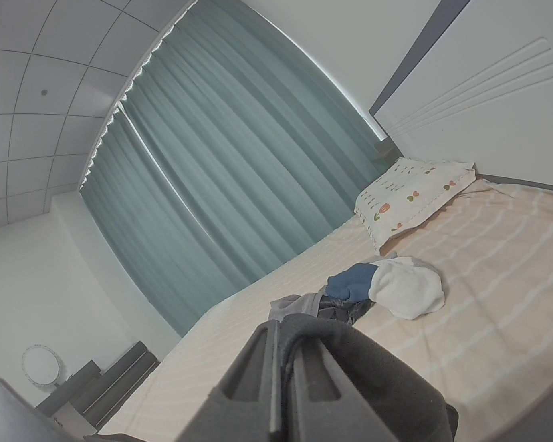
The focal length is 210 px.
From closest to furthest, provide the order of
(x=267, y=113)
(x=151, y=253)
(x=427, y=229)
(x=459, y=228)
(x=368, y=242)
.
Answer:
(x=459, y=228) → (x=427, y=229) → (x=368, y=242) → (x=267, y=113) → (x=151, y=253)

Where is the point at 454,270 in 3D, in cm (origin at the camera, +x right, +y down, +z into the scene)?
(38.5, 11.0, 35.8)

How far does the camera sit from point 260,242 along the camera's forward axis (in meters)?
1.864

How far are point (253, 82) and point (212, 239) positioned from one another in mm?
1468

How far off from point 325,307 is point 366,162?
1.305 meters

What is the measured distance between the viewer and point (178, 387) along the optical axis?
0.724m

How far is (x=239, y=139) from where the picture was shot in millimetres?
1654

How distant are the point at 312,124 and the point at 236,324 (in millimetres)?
1454

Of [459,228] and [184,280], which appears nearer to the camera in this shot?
[459,228]

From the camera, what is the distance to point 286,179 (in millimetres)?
1654

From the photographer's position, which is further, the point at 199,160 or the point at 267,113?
the point at 199,160

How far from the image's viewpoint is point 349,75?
979 mm

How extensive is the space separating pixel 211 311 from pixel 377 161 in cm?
184.5

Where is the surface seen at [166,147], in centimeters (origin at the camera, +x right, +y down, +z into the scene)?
(-110.2, -72.9, 184.9)

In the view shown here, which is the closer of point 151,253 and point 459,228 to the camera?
point 459,228

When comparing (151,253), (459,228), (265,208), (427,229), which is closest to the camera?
(459,228)

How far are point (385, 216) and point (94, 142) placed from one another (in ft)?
10.653

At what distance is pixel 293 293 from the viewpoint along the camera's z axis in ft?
2.984

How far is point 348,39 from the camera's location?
65.9cm

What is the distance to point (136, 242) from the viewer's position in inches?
91.77

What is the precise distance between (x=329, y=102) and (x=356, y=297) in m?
1.451

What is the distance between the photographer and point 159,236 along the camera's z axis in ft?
7.161

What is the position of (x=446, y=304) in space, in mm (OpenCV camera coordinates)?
(324, 163, 313)
